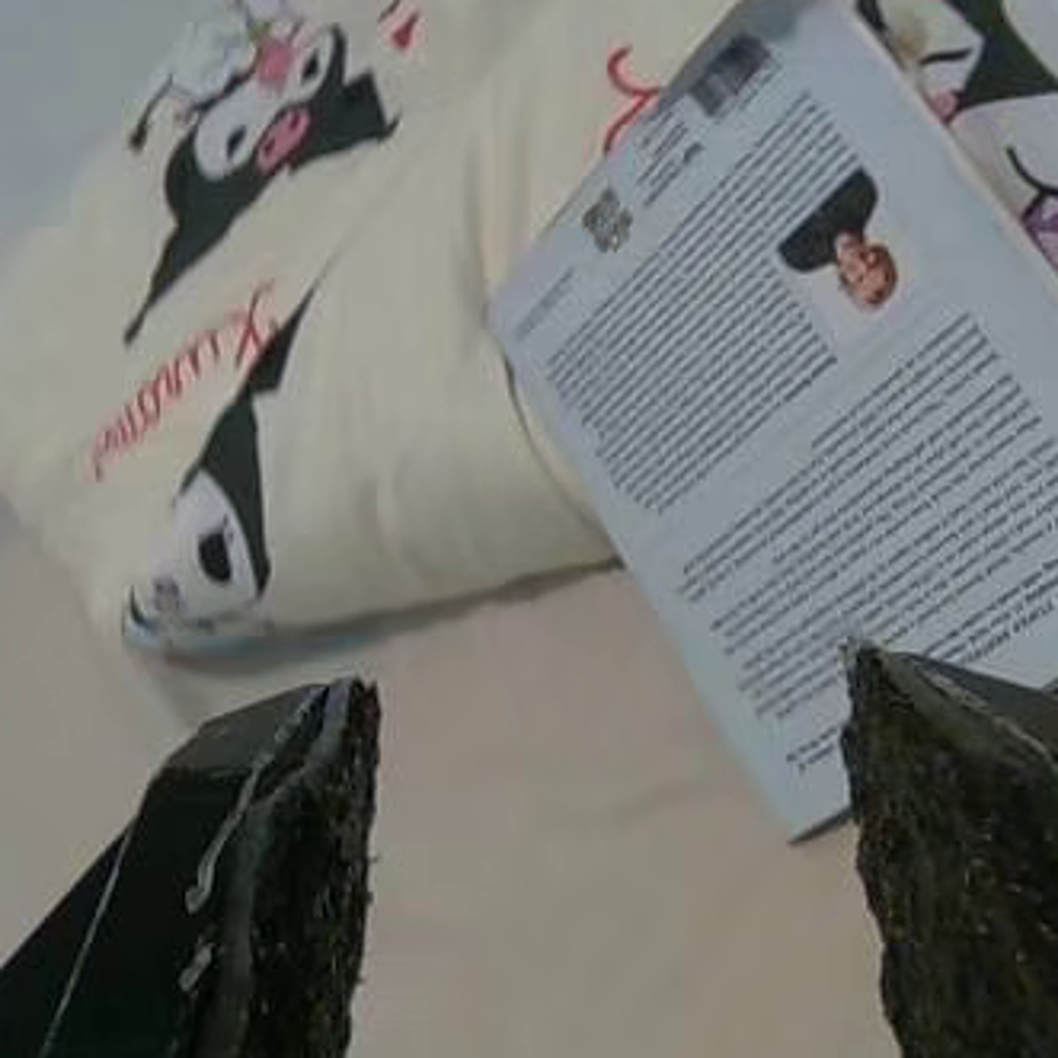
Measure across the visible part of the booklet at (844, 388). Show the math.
Real span ≈ 13.9 cm
Edge pixels: (616, 541), (1041, 257)
Apparent span = √((1041 − 616)² + (541 − 257)²) = 511 px
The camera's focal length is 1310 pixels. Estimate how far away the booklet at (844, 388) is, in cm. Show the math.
Distance = focal length × real span / apparent span = 1310 × 13.9 / 511 = 35.6 cm
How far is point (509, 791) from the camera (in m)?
0.440
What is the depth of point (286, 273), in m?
0.641
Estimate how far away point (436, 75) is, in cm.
63.4
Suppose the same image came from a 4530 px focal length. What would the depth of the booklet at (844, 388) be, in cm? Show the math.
Distance = focal length × real span / apparent span = 4530 × 13.9 / 511 = 123.2 cm
